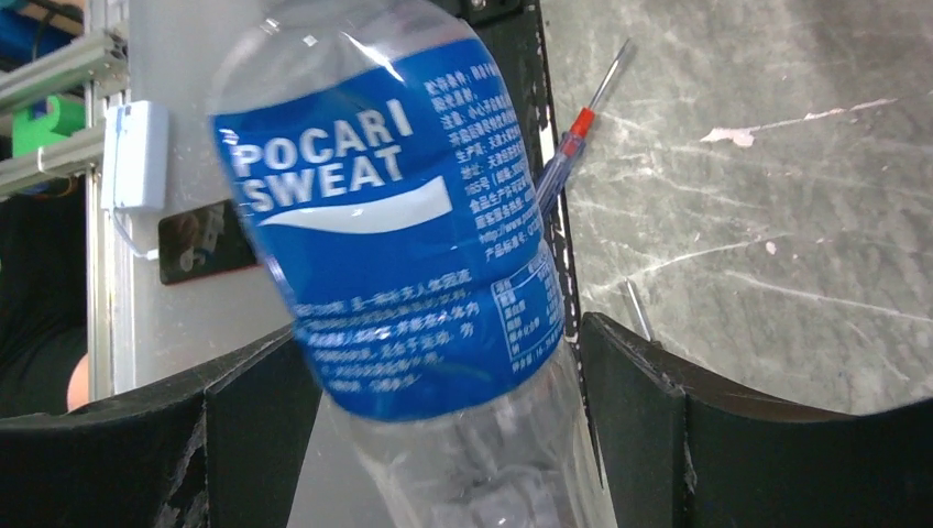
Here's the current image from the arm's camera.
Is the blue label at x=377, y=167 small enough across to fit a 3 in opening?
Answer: yes
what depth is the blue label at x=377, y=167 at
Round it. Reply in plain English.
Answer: It's roughly 3 in from the lens.
